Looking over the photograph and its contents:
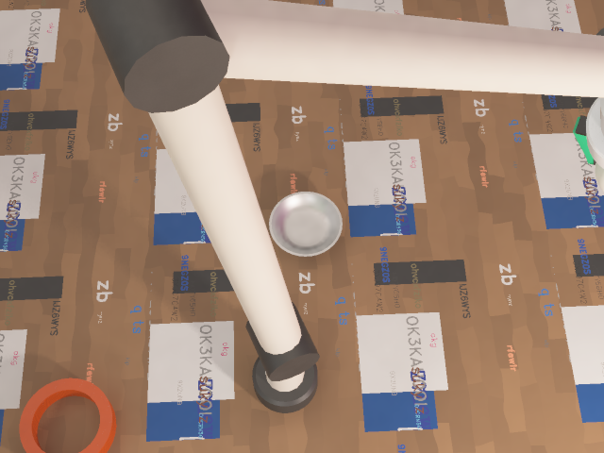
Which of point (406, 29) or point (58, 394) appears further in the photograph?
point (58, 394)

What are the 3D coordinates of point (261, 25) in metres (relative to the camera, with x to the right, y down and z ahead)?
(-0.021, -0.106, 0.485)

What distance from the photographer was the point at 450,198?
3.868ft

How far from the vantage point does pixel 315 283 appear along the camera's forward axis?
1.126 m

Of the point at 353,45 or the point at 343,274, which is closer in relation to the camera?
the point at 353,45

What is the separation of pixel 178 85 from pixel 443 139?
0.792 meters

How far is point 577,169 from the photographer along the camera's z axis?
3.928 feet

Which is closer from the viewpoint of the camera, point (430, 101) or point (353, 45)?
point (353, 45)

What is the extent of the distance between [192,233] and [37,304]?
207mm

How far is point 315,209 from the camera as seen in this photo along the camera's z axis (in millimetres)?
1167

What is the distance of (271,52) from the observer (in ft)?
1.610

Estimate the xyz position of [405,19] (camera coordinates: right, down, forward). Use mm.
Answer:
(61, -123, 546)

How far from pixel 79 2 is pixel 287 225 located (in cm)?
47.7

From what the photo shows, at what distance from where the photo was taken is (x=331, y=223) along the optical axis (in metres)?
1.155

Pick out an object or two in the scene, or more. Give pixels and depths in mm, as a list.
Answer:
- bowl (305, 224): 1159 mm

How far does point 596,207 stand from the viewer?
1.171 metres

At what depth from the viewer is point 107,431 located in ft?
3.343

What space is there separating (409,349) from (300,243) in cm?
18.8
